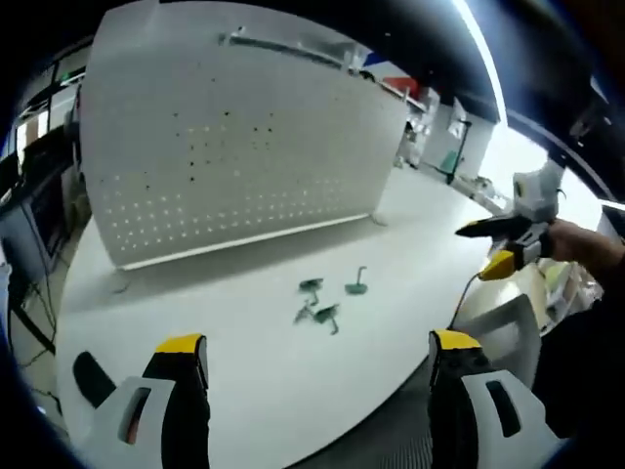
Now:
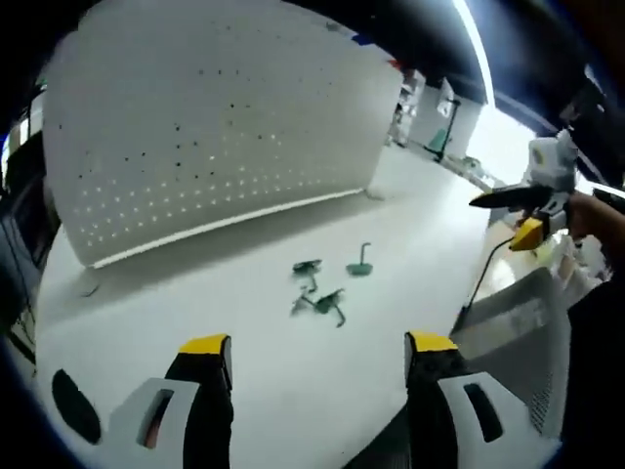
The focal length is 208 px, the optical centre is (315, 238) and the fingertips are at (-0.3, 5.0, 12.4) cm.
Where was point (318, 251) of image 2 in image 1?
[322, 271]
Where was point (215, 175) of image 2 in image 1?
[226, 204]
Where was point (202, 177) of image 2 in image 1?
[215, 205]
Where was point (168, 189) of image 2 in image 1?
[185, 213]
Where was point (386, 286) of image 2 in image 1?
[378, 304]
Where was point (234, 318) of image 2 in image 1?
[245, 322]
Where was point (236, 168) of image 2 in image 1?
[246, 198]
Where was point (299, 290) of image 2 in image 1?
[302, 302]
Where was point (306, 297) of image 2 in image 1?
[308, 309]
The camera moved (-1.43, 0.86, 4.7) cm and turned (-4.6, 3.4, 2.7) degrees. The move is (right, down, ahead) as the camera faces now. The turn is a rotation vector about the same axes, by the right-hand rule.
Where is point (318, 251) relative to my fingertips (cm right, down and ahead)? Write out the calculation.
Same point in image 1: (322, 271)
Lens distortion: small
Corrected for the turn = (322, 271) rotated by (4.6, -3.4, -2.7) degrees = (311, 254)
Parallax in x = 311 - 318 = -7 px, too small to triangulate
Estimated depth ≈ 34.0 cm
Right of the camera = (x - centre x) × depth / focal length = (318 - 315) × 34.0 / 208 = 0.5 cm
Down from the camera = (y - centre y) × depth / focal length = (251 - 238) × 34.0 / 208 = 2.1 cm
From the fingertips = (right, down, depth) - fingertips = (0.5, 2.1, 34.0) - (-0.3, 5.0, 12.4) = (0.8, -2.9, 21.6) cm
Would the fingertips close on that exact spot? no
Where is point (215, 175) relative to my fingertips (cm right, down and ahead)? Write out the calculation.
Same point in image 1: (226, 204)
Lens distortion: too large to triangulate
Estimated depth ≈ 28.0 cm
Right of the camera ≈ -15.2 cm
Down from the camera ≈ -9.7 cm
From the fingertips = (right, down, depth) - fingertips = (-15.2, -9.7, 28.0) - (-0.3, 5.0, 12.4) = (-14.9, -14.7, 15.6) cm
Would the fingertips close on that exact spot? no
